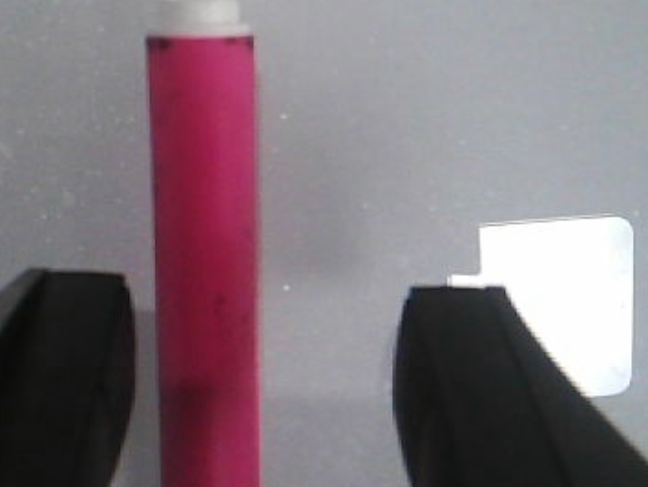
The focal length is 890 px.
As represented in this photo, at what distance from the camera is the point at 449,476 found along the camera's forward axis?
8.6 centimetres

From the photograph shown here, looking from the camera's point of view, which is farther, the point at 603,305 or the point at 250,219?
the point at 603,305

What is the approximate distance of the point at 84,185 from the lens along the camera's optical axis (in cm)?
13.8

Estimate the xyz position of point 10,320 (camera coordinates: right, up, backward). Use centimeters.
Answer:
(-3.4, -0.8, -9.8)

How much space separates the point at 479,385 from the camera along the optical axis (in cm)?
9.5

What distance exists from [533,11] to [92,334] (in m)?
0.088

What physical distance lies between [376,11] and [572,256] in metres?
0.053

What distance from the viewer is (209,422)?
13.3cm

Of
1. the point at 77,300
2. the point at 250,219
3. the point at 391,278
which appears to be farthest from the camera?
the point at 391,278

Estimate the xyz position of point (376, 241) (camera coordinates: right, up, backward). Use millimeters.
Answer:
(9, 0, -149)

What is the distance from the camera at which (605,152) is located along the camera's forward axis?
151 millimetres

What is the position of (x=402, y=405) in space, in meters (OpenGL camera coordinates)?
(0.009, -0.019, -0.109)

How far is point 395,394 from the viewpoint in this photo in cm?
11.3

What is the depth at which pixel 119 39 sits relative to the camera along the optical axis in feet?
0.438

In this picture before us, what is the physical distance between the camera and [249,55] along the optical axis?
123 millimetres

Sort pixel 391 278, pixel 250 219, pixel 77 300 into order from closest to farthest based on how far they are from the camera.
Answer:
1. pixel 77 300
2. pixel 250 219
3. pixel 391 278

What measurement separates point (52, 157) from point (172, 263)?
2.8cm

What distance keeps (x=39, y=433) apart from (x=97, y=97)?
0.211 ft

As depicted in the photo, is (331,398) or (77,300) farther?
(331,398)

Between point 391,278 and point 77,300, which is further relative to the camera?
point 391,278

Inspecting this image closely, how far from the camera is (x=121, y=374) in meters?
0.107

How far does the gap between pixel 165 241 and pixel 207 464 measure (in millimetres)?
33

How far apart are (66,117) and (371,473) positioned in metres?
0.078
